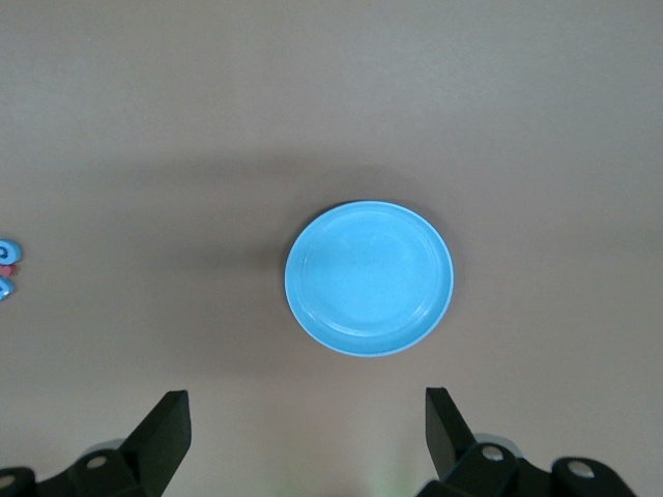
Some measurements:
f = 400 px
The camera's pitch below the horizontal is 72°.
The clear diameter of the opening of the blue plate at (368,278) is 186 millimetres.
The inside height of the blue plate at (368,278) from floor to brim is 19 millimetres.
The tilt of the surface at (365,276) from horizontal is 1°.
